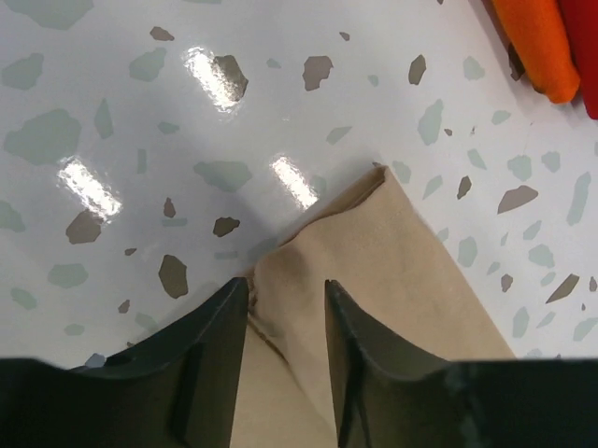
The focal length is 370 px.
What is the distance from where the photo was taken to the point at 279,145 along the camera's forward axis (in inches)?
6.54

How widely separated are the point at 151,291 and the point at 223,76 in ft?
0.332

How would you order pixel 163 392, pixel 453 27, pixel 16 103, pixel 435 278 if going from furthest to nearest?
pixel 435 278
pixel 453 27
pixel 16 103
pixel 163 392

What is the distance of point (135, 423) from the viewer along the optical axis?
5.4 cm

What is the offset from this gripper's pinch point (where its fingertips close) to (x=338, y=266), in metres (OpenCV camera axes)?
(0.025, -0.005, 0.035)

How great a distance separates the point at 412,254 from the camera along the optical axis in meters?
0.193

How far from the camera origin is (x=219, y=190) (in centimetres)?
16.4

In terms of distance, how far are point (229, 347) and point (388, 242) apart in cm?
10.5

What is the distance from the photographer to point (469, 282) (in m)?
0.208

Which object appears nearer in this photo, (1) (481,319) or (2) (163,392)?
(2) (163,392)

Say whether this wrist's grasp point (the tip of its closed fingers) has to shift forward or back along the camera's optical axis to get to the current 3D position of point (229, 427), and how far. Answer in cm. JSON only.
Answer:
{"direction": "back", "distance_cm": 3.8}

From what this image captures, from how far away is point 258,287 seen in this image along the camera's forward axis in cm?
17.6

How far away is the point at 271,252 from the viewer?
0.570 ft

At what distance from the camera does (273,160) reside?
0.548 ft

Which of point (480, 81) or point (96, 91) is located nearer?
point (96, 91)

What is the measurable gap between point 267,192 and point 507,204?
0.135 m

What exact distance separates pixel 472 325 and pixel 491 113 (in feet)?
0.394

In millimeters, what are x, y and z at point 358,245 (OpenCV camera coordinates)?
(27, 9, 183)

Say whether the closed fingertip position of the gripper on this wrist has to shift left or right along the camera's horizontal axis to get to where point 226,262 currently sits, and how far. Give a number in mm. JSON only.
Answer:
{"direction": "left", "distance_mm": 29}

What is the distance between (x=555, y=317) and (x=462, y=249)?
0.089 m

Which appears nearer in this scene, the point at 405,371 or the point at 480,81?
the point at 405,371

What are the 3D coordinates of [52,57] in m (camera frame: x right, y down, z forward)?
(-0.097, -0.065, 0.139)

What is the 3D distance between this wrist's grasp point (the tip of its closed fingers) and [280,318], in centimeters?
4.0

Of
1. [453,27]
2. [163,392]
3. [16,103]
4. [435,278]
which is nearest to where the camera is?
[163,392]

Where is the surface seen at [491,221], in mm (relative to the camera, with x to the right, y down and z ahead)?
(104, -3, 203)

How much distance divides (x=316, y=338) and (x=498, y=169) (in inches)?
5.27

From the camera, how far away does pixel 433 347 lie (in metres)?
0.210
